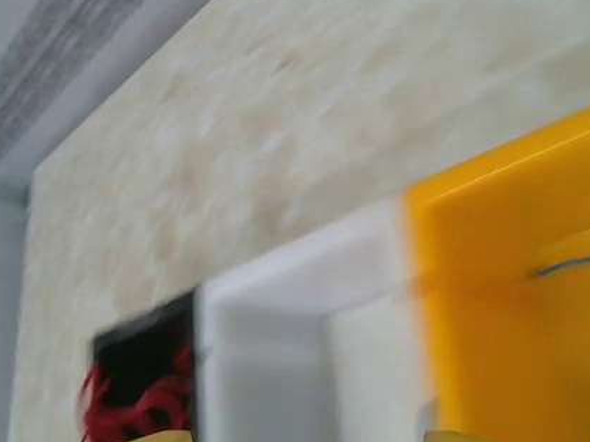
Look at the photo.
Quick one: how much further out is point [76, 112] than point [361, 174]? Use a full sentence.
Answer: The difference in camera distance, point [76, 112] minus point [361, 174], is 346 mm.
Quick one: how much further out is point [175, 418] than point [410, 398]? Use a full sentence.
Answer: The difference in camera distance, point [175, 418] minus point [410, 398], is 52 mm.
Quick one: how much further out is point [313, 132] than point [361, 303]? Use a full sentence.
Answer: The difference in camera distance, point [313, 132] minus point [361, 303], is 62 mm.
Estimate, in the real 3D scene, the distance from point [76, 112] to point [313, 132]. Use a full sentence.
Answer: distance from point [76, 112] to point [313, 132] is roughly 414 mm
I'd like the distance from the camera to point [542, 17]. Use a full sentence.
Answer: The range from the camera to point [542, 17] is 252 mm.
